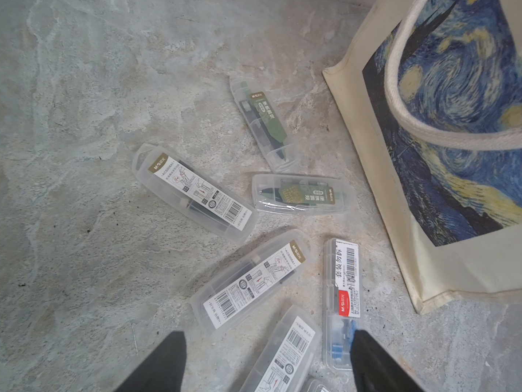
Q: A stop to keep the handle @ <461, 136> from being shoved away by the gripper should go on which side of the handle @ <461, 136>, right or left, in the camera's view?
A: Right.
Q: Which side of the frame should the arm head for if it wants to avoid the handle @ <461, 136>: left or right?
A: Left.
